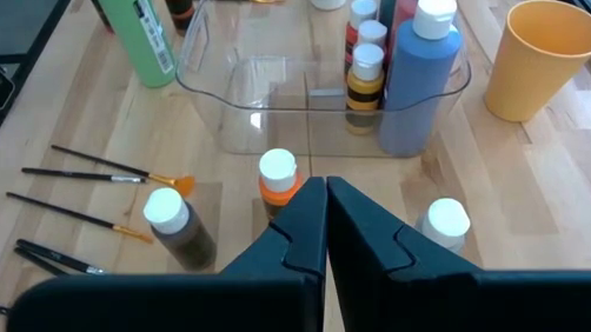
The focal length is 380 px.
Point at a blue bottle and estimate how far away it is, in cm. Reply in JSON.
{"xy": [430, 40], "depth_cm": 28.0}
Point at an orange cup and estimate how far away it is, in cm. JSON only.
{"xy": [555, 34], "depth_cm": 37.3}
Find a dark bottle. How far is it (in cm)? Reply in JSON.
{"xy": [178, 228], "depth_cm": 26.7}
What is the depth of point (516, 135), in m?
0.400
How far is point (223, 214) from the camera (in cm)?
36.5
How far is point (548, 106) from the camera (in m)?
0.421
